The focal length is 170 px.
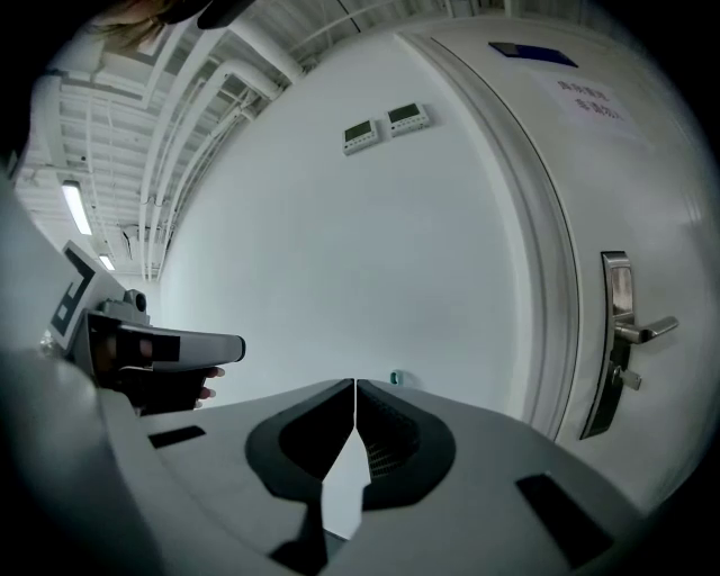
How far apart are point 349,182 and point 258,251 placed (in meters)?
0.340

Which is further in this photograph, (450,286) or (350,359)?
(350,359)

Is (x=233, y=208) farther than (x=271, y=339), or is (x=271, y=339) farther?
(x=233, y=208)

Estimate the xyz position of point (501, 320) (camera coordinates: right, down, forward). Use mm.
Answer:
(218, 41, 210)

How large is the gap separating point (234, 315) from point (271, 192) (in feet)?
1.459

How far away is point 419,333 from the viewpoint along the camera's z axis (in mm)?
267

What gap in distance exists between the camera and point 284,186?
0.431 m

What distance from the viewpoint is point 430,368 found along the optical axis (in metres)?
0.257

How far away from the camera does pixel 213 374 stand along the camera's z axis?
128 mm

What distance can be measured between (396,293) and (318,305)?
0.169 metres

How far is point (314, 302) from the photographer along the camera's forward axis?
0.366m

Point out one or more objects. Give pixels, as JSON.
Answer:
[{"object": "silver lever handle", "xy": [631, 333]}]

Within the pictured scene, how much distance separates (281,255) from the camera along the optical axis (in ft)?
1.379

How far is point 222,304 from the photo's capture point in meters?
0.600

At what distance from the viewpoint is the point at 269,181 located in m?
0.470

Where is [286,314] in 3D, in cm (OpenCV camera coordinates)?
(-17.7, 5.4, 40.8)

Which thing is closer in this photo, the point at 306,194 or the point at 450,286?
the point at 450,286

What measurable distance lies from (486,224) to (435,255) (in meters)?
0.098
